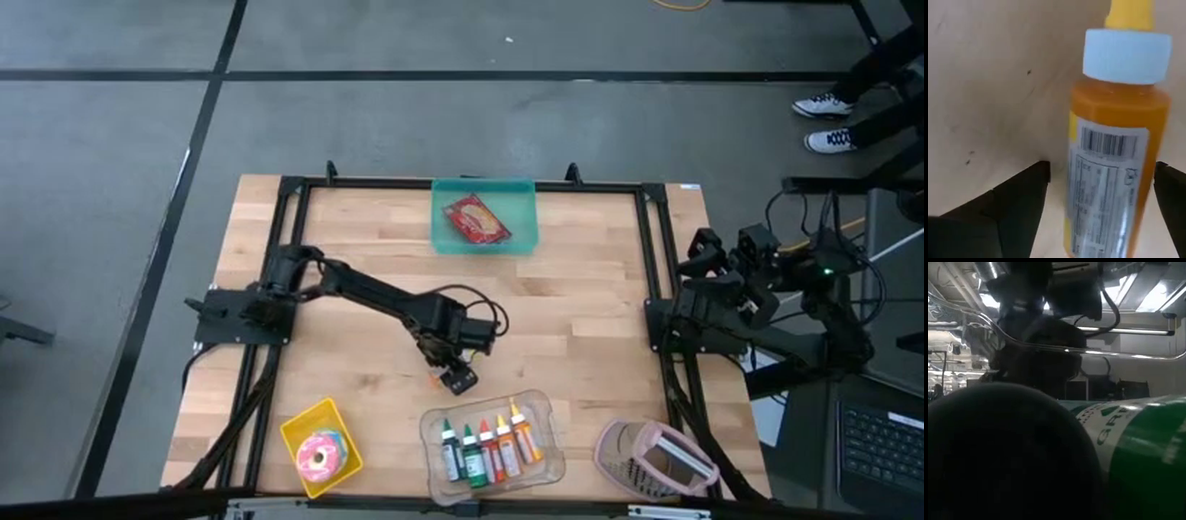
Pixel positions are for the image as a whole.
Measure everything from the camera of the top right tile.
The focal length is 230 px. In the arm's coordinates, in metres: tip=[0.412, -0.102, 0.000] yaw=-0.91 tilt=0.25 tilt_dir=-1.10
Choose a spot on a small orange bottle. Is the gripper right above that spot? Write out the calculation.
Small orange bottle: at (1115, 150)
Going straight down, the gripper lands at: (1099, 172)
Error right in the picture ≈ -0.003 m
Error up in the picture ≈ 0.024 m
Picture right, in the arm's axes = (cos(yaw), sin(yaw)) = (cos(-0.91), sin(-0.91)) = (0.614, -0.790)
Picture up, in the arm's axes = (-sin(yaw), cos(yaw)) = (0.790, 0.614)
Move = error right × picture right + error up × picture up = -0.003 × (0.614, -0.790) + 0.024 × (0.790, 0.614) = (0.017, 0.017) m
Goal = tip + move = (0.412, -0.102) + (0.017, 0.017) = (0.429, -0.085) m
Distance to move = √(0.017² + 0.017²) = 0.024 m
Lined up (within 0.02 m)? 0.024 ≥ 0.02, so no
